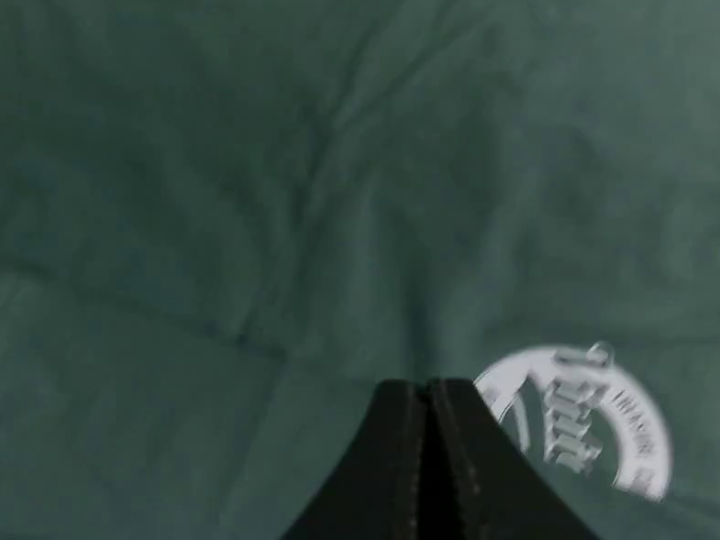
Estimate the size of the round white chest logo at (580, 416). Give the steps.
Real size ~ 7.2 cm
Endpoints: (526, 349), (644, 496)
Apparent size = sqrt((644 - 526)**2 + (496 - 349)**2) = 189 px
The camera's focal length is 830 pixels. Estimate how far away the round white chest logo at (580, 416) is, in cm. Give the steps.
Depth = focal length * real size / apparent size = 830 * 7.2 / 189 = 31.6 cm
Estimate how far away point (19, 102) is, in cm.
46.4
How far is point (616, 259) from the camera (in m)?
0.358
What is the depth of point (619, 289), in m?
0.352
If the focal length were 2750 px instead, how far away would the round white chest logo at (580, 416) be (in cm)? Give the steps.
Depth = focal length * real size / apparent size = 2750 * 7.2 / 189 = 104.8 cm
